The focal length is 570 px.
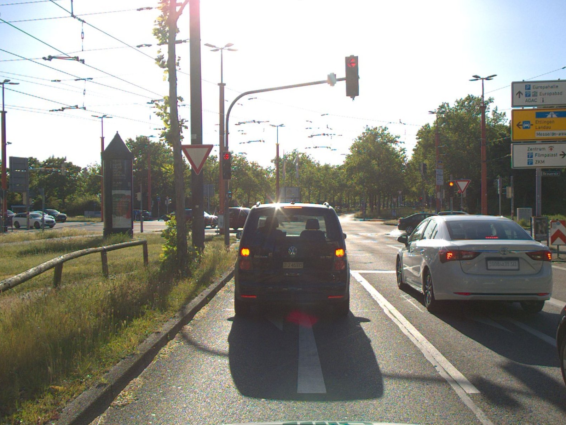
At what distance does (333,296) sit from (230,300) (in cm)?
259

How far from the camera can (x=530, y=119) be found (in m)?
22.1

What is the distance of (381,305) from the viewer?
30.6 feet

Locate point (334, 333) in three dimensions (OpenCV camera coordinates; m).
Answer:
(0.66, 1.46, 7.24)

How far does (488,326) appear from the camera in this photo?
766 cm

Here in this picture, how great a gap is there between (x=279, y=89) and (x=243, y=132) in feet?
74.9

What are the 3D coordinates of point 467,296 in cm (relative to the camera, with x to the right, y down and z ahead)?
(263, 114, 808)

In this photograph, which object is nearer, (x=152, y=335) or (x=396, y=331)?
(x=152, y=335)

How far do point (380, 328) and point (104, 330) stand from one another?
11.3 feet

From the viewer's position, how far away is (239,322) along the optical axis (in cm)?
801

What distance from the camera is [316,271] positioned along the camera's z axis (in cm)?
803

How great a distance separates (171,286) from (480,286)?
16.3 ft

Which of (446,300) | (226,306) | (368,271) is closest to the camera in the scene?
(446,300)

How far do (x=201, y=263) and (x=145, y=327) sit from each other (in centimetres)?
693

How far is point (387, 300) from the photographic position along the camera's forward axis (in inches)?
385

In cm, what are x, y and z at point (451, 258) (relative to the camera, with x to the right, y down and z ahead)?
(244, 64, 822)

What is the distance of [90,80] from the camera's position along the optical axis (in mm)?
21740

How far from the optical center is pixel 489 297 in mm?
8048

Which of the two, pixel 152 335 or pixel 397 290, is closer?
pixel 152 335

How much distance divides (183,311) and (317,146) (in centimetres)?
2952

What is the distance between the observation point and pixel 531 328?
7595 millimetres

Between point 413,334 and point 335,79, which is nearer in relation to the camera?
point 413,334

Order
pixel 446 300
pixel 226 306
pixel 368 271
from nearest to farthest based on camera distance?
pixel 446 300 → pixel 226 306 → pixel 368 271
